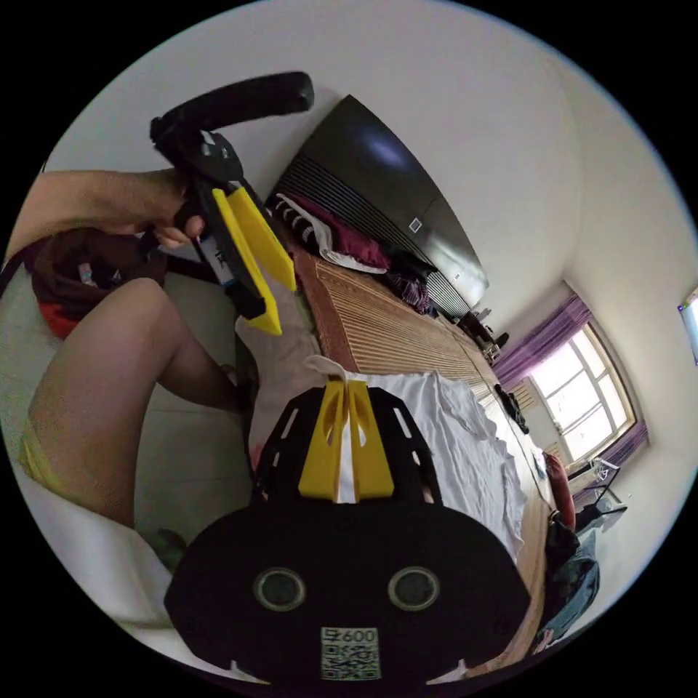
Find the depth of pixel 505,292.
approximately 2.74 metres
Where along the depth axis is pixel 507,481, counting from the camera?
approximately 0.55 metres
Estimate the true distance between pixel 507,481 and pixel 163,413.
approximately 1.53 metres
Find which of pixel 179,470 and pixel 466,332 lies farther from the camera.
pixel 466,332
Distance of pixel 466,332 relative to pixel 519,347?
approximately 2.78 metres
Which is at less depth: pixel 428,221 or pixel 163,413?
pixel 163,413
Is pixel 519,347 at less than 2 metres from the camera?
no
